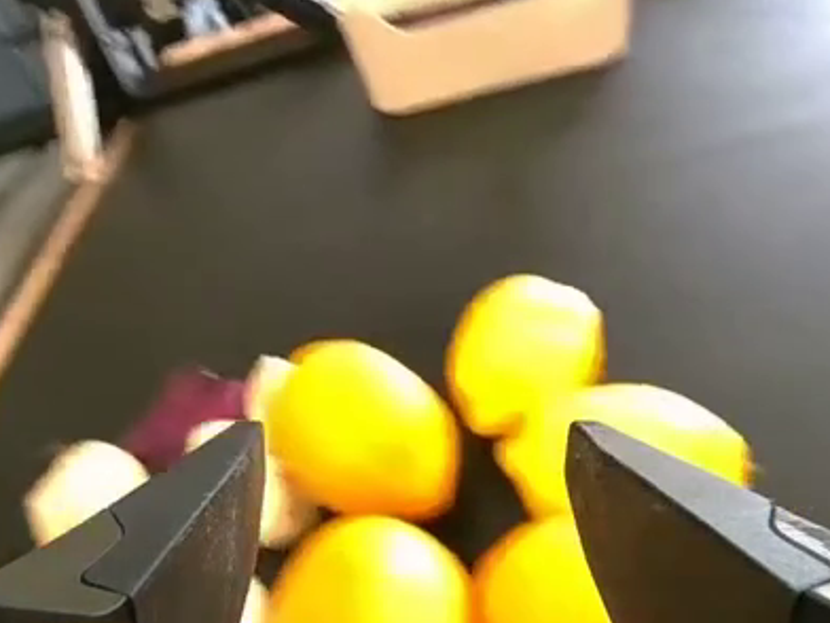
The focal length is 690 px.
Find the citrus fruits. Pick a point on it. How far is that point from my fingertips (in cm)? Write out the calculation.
Where the fingertips would meet: at (438, 466), depth ≈ 10.9 cm
Citrus fruits: at (361, 435), depth ≈ 23.0 cm
Forward = object depth - fingertip depth = 23.0 - 10.9 = 12.1 cm
Right of the fingertips ≈ -1.4 cm
Down from the fingertips ≈ 1.0 cm
Distance = √(forward² + right² + down²) = √(12.1² + (-1.4)² + 1.0²) = 12.2 cm
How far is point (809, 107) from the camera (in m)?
0.39
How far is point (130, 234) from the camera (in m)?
0.52
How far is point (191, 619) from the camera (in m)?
0.07
